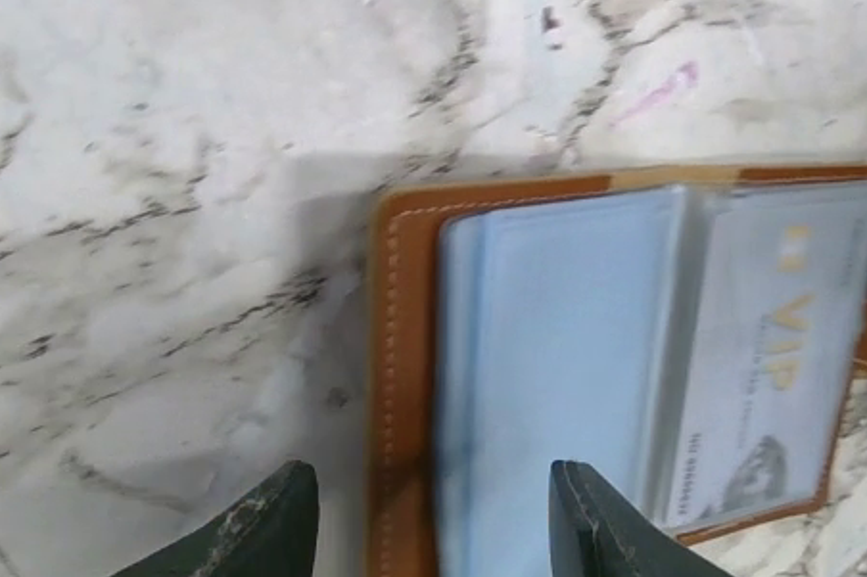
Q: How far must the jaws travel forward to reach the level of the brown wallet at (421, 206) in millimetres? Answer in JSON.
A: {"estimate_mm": 38}
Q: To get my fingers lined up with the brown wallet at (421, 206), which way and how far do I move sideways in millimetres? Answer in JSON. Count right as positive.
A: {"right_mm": -3}
